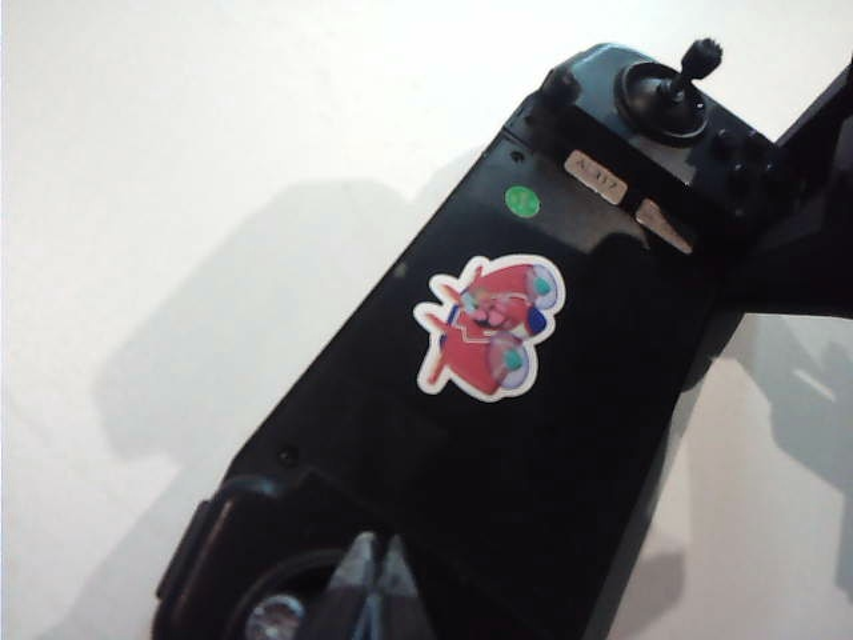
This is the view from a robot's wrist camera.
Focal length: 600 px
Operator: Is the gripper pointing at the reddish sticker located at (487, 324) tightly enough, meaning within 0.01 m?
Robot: no
